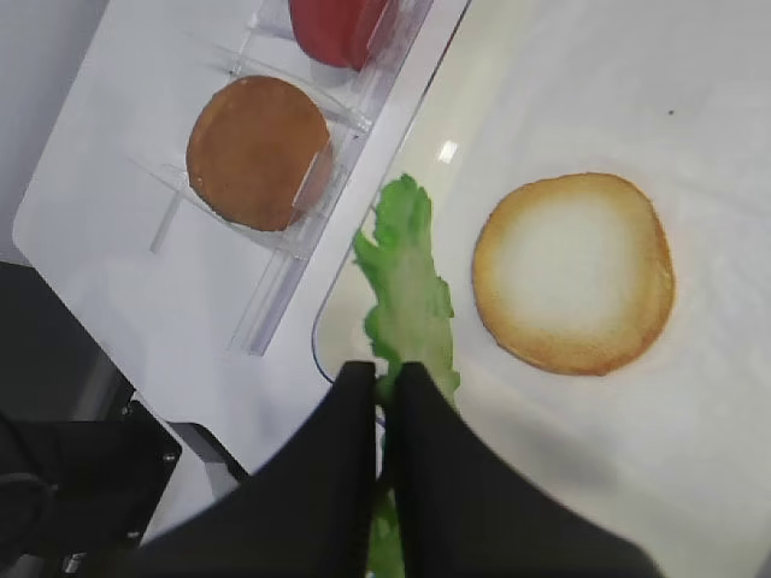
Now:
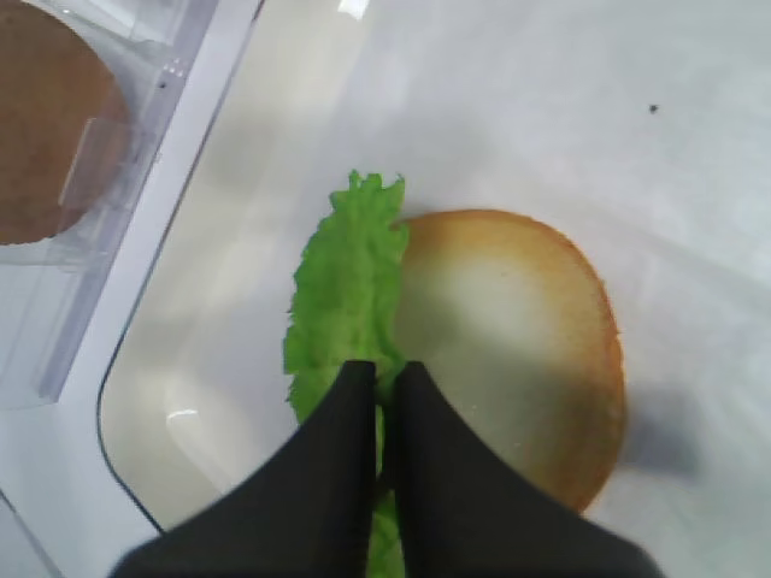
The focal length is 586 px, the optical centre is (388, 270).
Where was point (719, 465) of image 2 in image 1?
[733, 306]
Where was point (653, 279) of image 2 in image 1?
[683, 205]
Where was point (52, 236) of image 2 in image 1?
[282, 229]
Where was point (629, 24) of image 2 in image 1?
[657, 69]
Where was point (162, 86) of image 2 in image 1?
[356, 136]
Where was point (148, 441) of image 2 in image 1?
[340, 361]
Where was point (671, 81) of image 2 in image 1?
[684, 95]
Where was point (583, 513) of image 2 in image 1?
[650, 353]
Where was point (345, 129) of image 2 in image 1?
[482, 146]
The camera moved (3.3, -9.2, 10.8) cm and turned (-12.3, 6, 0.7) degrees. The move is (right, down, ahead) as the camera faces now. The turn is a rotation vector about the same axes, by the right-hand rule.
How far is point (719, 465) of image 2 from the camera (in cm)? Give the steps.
Match in image 1: (733, 306)
Lens distortion: small
With the camera's turn undone = (733, 306) rotated by (12.3, -6, -0.7) degrees = (657, 177)
Disparity in y = 177 - 465 = -288 px
Pixels from centre = 177 - 270 = -93 px
Depth = (focal length * move down - pixels from centre * move ahead) / disparity = (586 * (-9.2) - (-93) * 10.8) / (-288) = (-5391.2 - (-1004.4)) / (-288) = -4386.8 / (-288) = 15.2 cm
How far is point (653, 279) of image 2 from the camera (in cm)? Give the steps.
Match in image 1: (683, 205)
Lens distortion: small
With the camera's turn undone = (683, 205) rotated by (12.3, -6, -0.7) degrees = (620, 75)
Disparity in y = 75 - 279 = -204 px
Pixels from centre = 75 - 270 = -195 px
Depth = (focal length * move down - pixels from centre * move ahead) / disparity = (586 * (-9.2) - (-195) * 10.8) / (-204) = (-5391.2 - (-2106)) / (-204) = -3285.2 / (-204) = 16.1 cm
